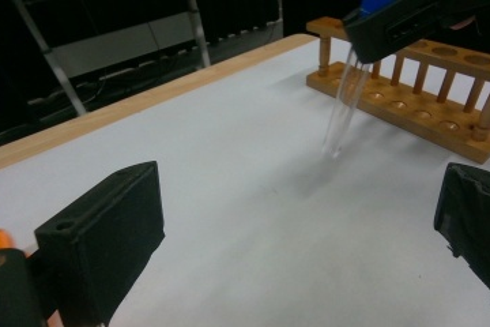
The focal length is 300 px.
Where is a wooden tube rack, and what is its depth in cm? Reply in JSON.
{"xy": [468, 130], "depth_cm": 29.9}
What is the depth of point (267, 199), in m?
0.27
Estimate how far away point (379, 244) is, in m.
0.23
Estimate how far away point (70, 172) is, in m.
0.32
